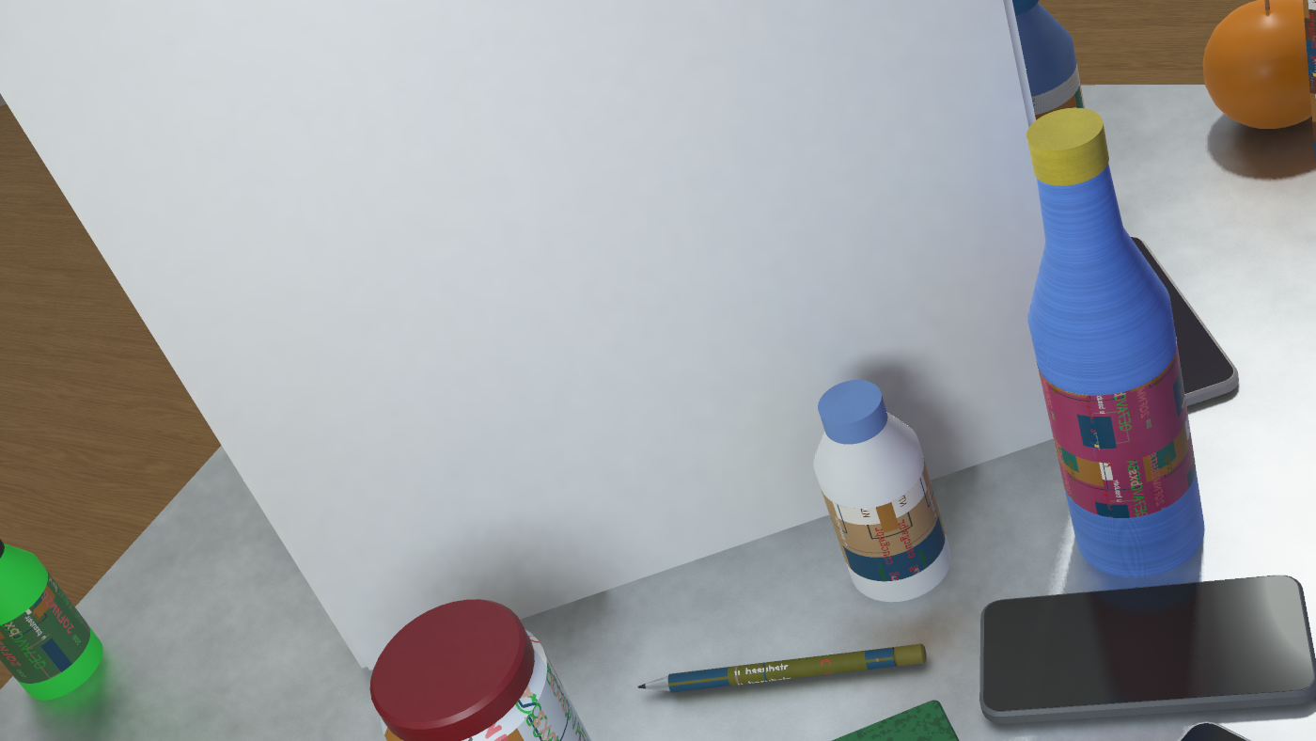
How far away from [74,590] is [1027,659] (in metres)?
1.912

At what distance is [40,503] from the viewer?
2.568 meters

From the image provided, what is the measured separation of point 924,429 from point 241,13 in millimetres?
393

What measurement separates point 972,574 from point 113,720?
18.81 inches

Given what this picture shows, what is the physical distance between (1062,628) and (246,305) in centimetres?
39.7

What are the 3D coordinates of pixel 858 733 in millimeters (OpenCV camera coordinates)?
(87, 157, 717)

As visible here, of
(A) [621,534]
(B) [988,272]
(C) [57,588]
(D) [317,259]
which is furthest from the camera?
(C) [57,588]

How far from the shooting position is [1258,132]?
1012 millimetres

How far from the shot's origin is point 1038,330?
0.711 metres

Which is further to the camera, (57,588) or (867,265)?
(57,588)

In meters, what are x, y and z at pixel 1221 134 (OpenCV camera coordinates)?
(0.347, -0.145, 1.022)

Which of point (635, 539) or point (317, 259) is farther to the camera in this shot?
point (635, 539)

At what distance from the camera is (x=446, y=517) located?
0.835 metres

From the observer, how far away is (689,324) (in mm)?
788

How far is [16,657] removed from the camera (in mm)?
929

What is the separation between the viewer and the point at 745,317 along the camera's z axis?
0.791 m

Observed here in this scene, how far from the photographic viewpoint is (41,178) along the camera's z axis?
3.529m
